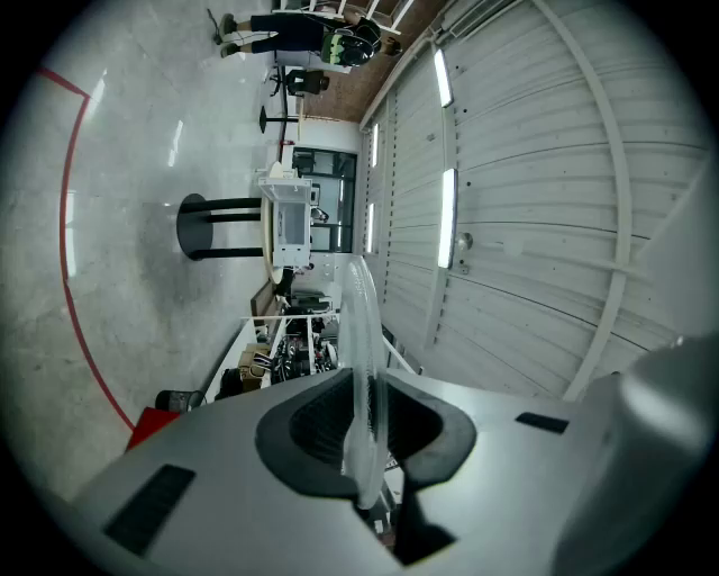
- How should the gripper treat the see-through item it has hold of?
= Light, steady grip; don't squeeze hard
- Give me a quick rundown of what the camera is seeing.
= The view is turned sideways and shows a workshop-like room with a smooth grey floor, a ribbed pale ceiling and strip lights. The gripper is up close with a clear, rounded plastic-looking item between its jaws. Further back there's a table with a white boxy unit on it, a cluttered shelf, and someone standing off to one side.
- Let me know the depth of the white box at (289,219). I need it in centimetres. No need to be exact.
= 108
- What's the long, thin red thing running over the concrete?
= A floor marking line
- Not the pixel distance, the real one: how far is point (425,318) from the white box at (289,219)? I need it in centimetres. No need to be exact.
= 267
